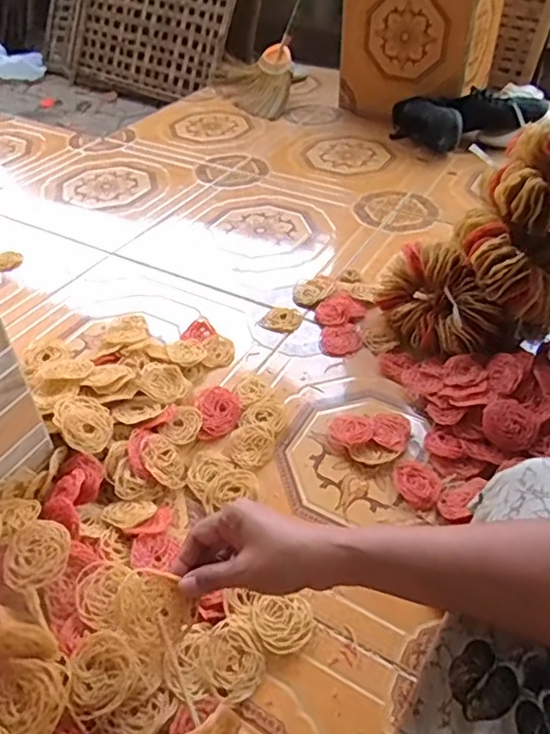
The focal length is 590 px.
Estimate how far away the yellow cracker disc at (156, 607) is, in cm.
45.2
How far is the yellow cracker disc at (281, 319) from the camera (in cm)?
91.8
